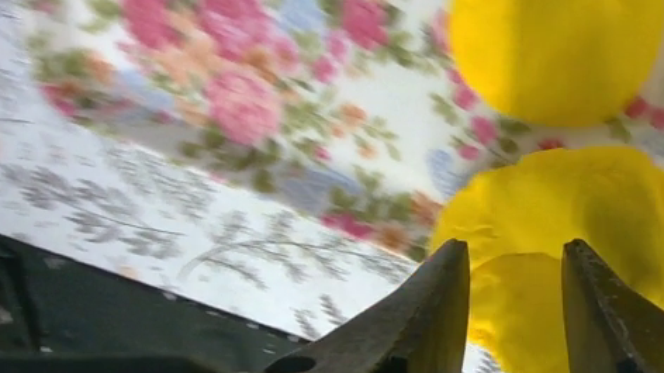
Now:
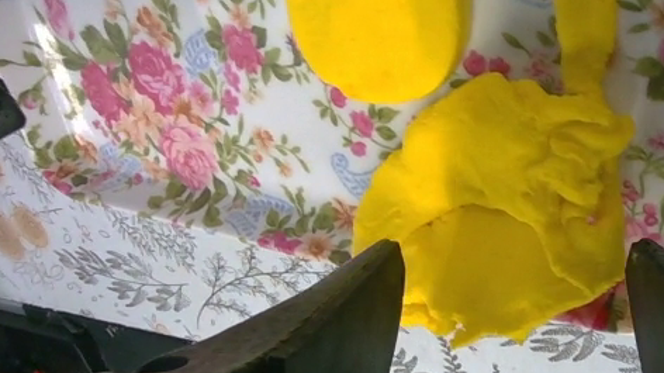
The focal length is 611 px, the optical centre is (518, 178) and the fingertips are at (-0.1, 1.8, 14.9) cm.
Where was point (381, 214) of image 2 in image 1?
[470, 224]
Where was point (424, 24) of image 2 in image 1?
[602, 62]
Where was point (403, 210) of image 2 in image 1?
[495, 231]
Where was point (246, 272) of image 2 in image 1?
[269, 237]
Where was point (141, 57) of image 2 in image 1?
out of view
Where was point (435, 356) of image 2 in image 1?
[473, 356]
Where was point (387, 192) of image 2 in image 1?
[484, 206]
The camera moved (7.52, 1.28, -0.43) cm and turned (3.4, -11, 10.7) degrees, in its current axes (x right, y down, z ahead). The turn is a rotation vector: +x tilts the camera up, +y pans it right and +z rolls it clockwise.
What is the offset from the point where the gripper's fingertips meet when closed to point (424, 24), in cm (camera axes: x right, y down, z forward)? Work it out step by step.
In image 1: (602, 62)
Lens distortion: small
Corrected for the turn = (602, 62) rotated by (-3.4, 11, -10.7) degrees = (703, 70)
Disparity in x = 703 - 424 = 279 px
Pixels from centre = 703 - 518 = 185 px
Depth = (focal length · move right - pixels from centre · move ahead) / disparity = (611 · 7.52 - 185 · (-0.43)) / 279 = (4594.72 - (-79.55)) / 279 = 4674.27 / 279 = 16.8 cm
Right of the camera = (x - centre x) · depth / focal length = (424 - 518) · 16.8 / 611 = -2.6 cm
Down from the camera = (y - centre y) · depth / focal length = (24 - 178) · 16.8 / 611 = -4.2 cm
Offset = (right, down, depth) - fingertips = (-2.6, -4.2, 16.8) - (-0.1, 1.8, 14.9) = (-2.5, -6.0, 1.9) cm
Is that point where the fingertips would close? no
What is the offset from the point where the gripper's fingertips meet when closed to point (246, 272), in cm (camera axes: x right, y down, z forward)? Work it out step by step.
In image 1: (269, 237)
Lens distortion: small
Corrected for the turn = (269, 237) rotated by (-3.4, 11, -10.7) degrees = (413, 302)
Disparity in x = 413 - 246 = 167 px
Pixels from centre = 413 - 518 = -105 px
Depth = (focal length · move right - pixels from centre · move ahead) / disparity = (611 · 7.52 - (-105) · (-0.43)) / 167 = (4594.72 - 45.15) / 167 = 4549.57 / 167 = 27.2 cm
Right of the camera = (x - centre x) · depth / focal length = (246 - 518) · 27.2 / 611 = -12.1 cm
Down from the camera = (y - centre y) · depth / focal length = (272 - 178) · 27.2 / 611 = 4.2 cm
Offset = (right, down, depth) - fingertips = (-12.1, 4.2, 27.2) - (-0.1, 1.8, 14.9) = (-12.0, 2.4, 12.3) cm
Is that point where the fingertips would close? no
